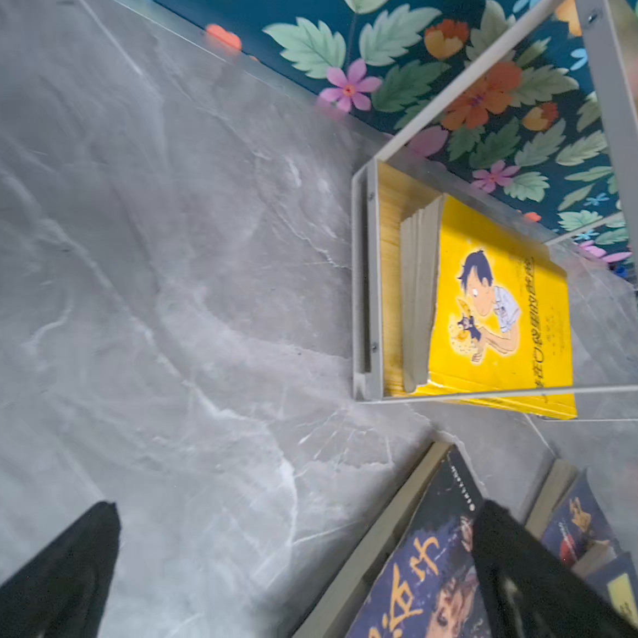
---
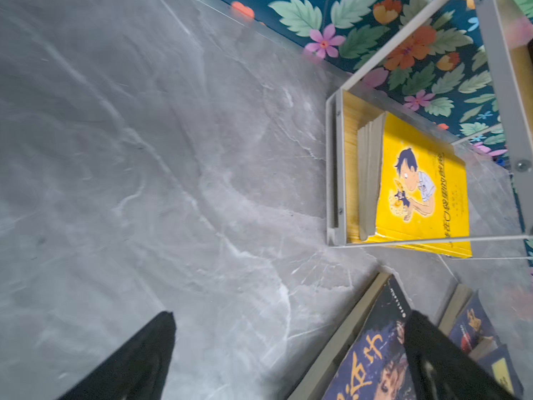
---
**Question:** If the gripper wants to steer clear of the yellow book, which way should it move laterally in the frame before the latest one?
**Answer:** Left.

